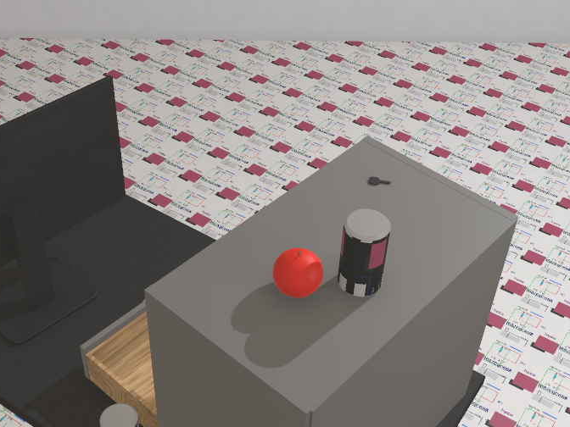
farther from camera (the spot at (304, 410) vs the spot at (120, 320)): the spot at (120, 320)
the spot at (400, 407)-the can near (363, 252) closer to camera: the can near (363, 252)
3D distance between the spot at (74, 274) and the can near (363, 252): 0.92 meters
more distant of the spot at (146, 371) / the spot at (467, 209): the spot at (146, 371)
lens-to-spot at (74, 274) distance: 1.90 meters
